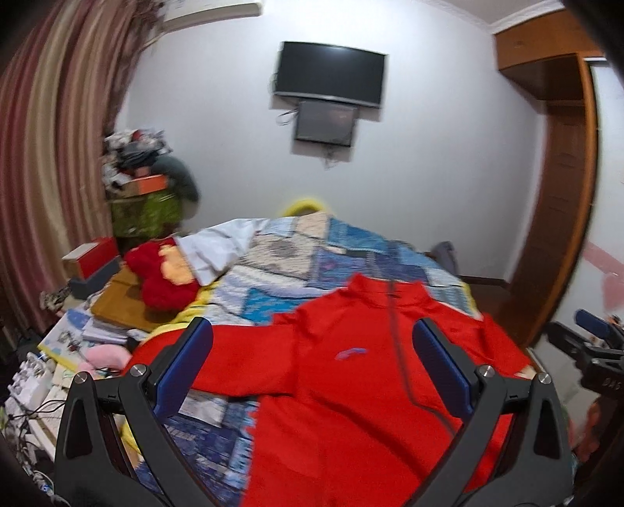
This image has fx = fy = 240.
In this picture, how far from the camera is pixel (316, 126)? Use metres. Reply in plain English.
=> Its depth is about 1.44 meters.
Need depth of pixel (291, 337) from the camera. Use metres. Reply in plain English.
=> About 0.50 meters.
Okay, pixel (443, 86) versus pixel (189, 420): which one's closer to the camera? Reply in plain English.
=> Pixel (189, 420) is nearer.
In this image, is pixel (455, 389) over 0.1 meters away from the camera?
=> No.
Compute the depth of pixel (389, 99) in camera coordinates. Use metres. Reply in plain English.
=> Its depth is about 1.40 meters.
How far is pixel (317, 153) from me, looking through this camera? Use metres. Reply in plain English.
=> Close to 1.58 meters.
